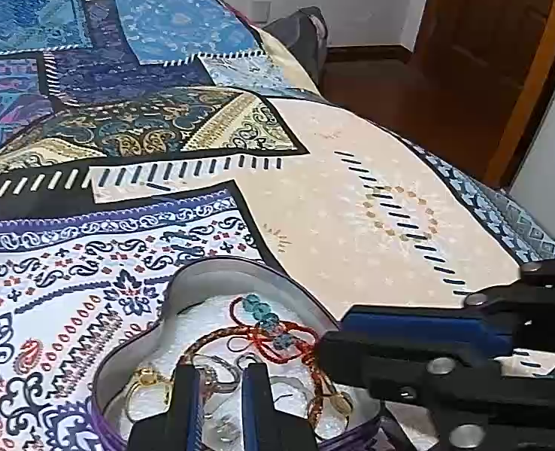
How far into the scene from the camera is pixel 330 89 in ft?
5.959

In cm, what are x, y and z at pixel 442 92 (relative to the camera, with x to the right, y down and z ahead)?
(75.0, -59.9, 193.5)

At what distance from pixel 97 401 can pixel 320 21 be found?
1.639m

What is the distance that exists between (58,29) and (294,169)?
0.492 metres

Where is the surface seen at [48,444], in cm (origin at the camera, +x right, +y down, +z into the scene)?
(-8.7, 8.4, 14.7)

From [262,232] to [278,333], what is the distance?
0.092m

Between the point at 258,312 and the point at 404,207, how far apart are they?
0.532 feet

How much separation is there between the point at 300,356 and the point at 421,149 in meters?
0.255

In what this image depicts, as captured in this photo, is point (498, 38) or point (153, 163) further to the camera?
point (498, 38)

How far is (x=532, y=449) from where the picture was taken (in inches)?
2.93

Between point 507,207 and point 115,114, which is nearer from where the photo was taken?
point 115,114

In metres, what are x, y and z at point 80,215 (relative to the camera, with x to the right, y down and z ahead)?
(-0.107, -0.007, 0.236)

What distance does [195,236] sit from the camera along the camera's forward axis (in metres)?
0.248

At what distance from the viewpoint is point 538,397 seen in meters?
0.086

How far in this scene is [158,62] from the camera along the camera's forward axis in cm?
59.3

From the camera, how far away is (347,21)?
6.228 ft

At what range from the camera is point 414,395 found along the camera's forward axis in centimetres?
11.4

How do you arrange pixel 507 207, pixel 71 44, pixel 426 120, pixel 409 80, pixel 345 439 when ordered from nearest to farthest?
pixel 345 439 → pixel 507 207 → pixel 71 44 → pixel 426 120 → pixel 409 80

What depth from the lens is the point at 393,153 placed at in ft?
1.170

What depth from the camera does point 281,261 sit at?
24.7cm

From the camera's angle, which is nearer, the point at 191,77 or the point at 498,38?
the point at 191,77

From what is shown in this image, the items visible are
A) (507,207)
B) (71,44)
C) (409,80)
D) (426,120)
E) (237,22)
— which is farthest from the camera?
(409,80)

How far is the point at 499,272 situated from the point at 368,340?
0.614 feet
